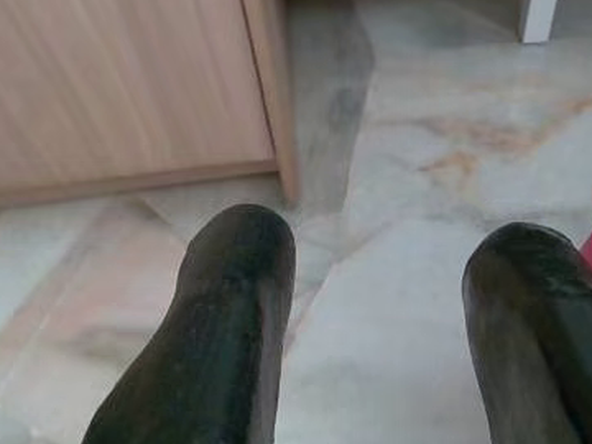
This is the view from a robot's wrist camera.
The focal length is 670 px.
the spot at pixel [137, 254] distance from viewpoint ... 32.8 inches
the spot at pixel [400, 48] range from camera ... 39.8 inches
lens-to-spot at pixel [319, 342] distance ... 28.8 inches
camera-to-spot at pixel [43, 204] distance ... 35.5 inches
the spot at pixel [579, 188] camera distance ... 32.0 inches
distance from camera to the spot at pixel [551, 239] ... 3.6 inches
